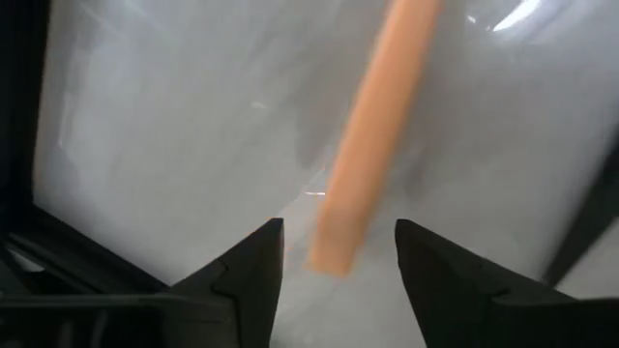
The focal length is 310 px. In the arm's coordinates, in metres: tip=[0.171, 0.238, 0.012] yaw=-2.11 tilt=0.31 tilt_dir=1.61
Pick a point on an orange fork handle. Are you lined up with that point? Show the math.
Orange fork handle: pixel (367, 145)
Going straight down, the gripper lands at: (347, 209)
Gap right in the picture: about 0.005 m
Gap up in the picture: about 0.026 m
Picture right, in the arm's axes = (cos(yaw), sin(yaw)) = (cos(-2.11), sin(-2.11)) = (-0.513, -0.858)
Picture up, in the arm's axes = (-sin(yaw), cos(yaw)) = (0.858, -0.513)
Move = gap right * picture right + gap up * picture up = 0.005 * (-0.513, -0.858) + 0.026 * (0.858, -0.513) = (0.020, -0.018) m
New position = tip + move = (0.171, 0.238) + (0.020, -0.018) = (0.191, 0.220) m
Length of the move = sqrt(0.020^2 + (-0.018)^2) = 0.027 m
Lined up (within 0.02 m)? 0.027 >= 0.02, so no
